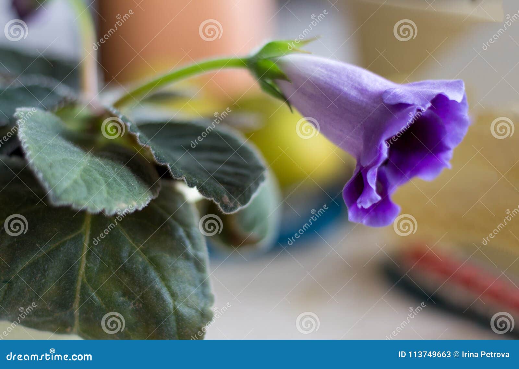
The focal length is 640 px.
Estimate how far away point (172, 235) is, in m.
0.162
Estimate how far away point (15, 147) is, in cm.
16.9
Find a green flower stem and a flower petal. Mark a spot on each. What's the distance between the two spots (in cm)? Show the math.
Green flower stem: at (180, 76), depth: about 17.9 cm
Flower petal: at (424, 92), depth: about 14.8 cm
Offset in the image plane: about 6.1 cm
Depth offset = 17.9 - 14.8 = 3.1 cm
Total distance = sqrt(offset in the image plane^2 + depth offset^2) = sqrt(6.1^2 + 3.1^2) = 6.8 cm
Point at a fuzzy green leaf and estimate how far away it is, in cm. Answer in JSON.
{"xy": [205, 159], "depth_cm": 17.1}
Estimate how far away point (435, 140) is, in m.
0.158
